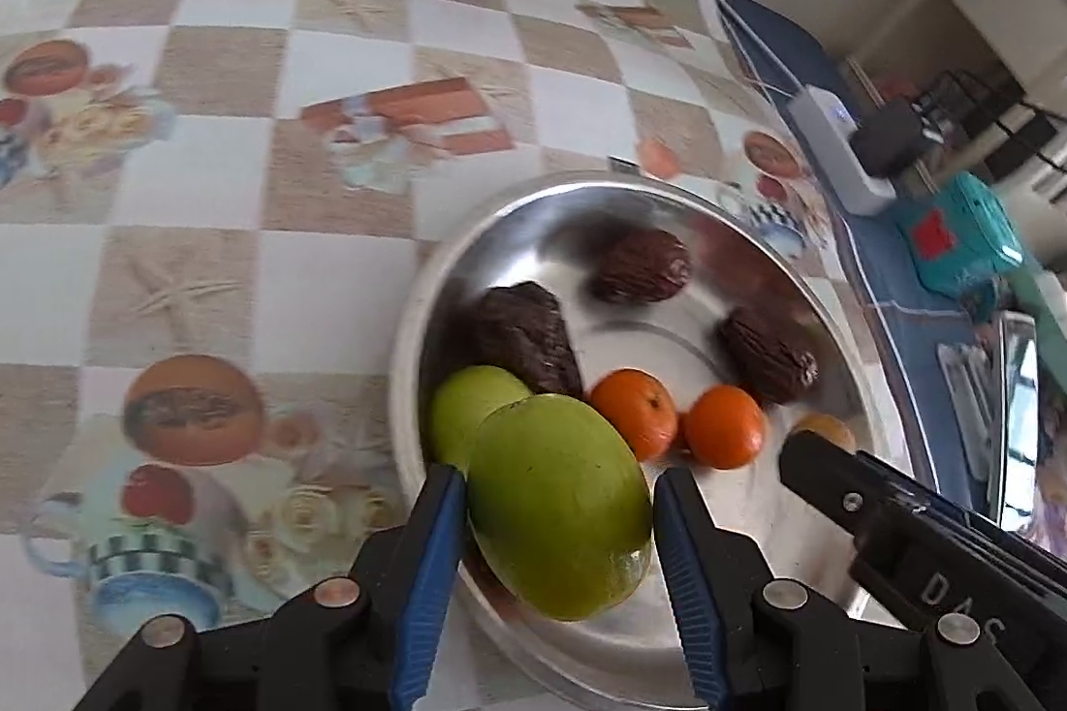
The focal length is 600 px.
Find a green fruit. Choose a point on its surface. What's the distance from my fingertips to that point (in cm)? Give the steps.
Where the fingertips would meet: pixel (551, 478), depth: about 13.1 cm
Green fruit: pixel (555, 487), depth: about 10.5 cm
Forward = object depth - fingertip depth = 10.5 - 13.1 = -2.6 cm
Right of the fingertips: about 0.1 cm
Down from the fingertips: about -0.5 cm
Distance = sqrt(forward^2 + right^2 + down^2) = sqrt((-2.6)^2 + 0.1^2 + (-0.5)^2) = 2.6 cm
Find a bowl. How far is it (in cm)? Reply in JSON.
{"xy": [615, 662], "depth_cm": 18.3}
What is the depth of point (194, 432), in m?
0.17
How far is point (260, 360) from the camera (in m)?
0.19
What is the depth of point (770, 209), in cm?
35.1
